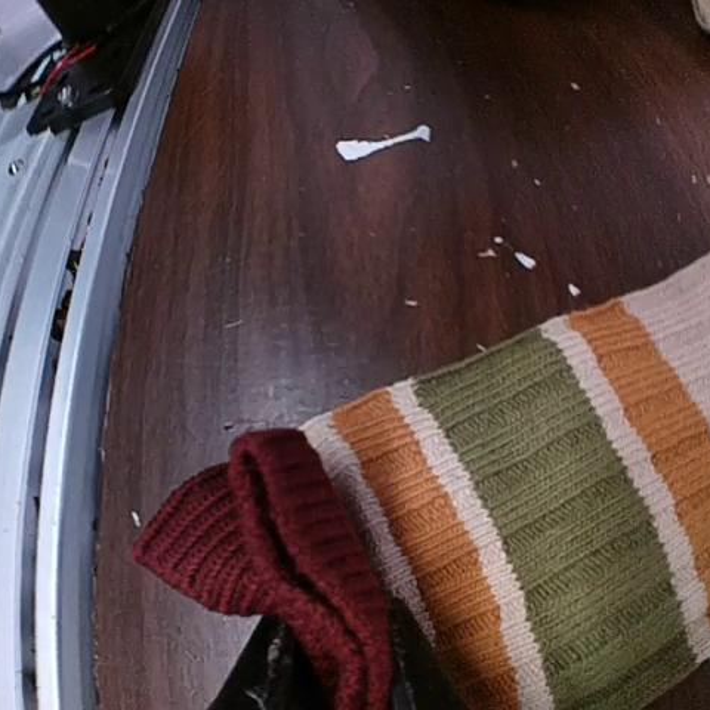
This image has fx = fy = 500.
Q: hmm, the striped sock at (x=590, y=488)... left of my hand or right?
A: right
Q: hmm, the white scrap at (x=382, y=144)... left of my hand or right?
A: right
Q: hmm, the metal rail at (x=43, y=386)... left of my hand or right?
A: left
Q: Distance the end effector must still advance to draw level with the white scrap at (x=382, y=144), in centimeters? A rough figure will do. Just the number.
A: 11
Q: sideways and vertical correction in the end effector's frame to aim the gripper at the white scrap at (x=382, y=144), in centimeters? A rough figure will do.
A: right: 2; up: 9
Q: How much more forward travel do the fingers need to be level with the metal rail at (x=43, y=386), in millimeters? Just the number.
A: 74
